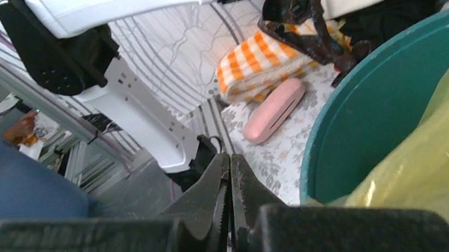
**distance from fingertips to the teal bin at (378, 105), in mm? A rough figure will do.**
168 millimetres.

